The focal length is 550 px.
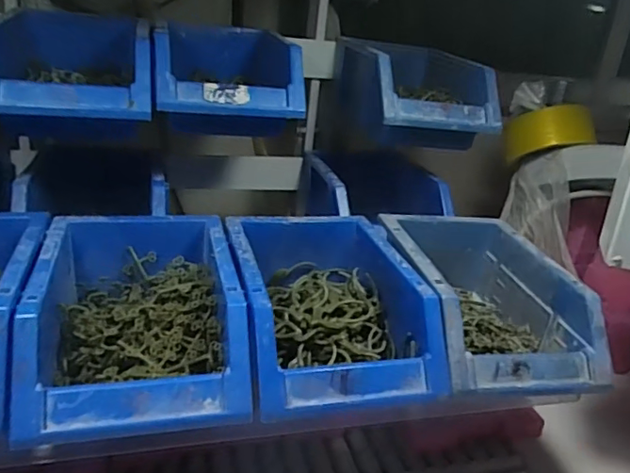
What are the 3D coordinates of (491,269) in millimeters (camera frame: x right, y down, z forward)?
(162, 30, 501)

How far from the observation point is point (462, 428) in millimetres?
503

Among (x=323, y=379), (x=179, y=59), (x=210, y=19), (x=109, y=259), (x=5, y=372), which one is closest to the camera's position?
(x=5, y=372)

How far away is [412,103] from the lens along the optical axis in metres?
0.496

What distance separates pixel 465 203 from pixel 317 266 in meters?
0.664

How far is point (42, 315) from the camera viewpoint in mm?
301

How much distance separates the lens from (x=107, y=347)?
340 mm

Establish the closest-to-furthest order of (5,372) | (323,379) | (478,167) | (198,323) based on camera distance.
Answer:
(5,372) → (323,379) → (198,323) → (478,167)

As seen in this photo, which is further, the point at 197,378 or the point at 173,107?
the point at 173,107

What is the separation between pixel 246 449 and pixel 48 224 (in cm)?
24.5

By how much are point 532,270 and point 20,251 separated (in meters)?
0.378

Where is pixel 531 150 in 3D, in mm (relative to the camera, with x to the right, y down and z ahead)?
(249, -99, 629)

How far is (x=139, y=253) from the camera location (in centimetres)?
42.6

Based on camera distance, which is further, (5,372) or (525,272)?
(525,272)

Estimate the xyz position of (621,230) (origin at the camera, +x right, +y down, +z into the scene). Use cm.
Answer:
(21.1, -0.4, 37.7)

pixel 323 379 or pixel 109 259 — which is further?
pixel 109 259

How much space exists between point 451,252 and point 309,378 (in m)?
0.228

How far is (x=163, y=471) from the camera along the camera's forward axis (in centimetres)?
43.5

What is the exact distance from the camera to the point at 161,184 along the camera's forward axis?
0.493m

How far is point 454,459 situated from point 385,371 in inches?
7.52

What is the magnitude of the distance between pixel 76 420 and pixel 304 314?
15.8cm

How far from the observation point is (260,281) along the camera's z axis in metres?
0.351

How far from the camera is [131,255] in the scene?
1.389ft
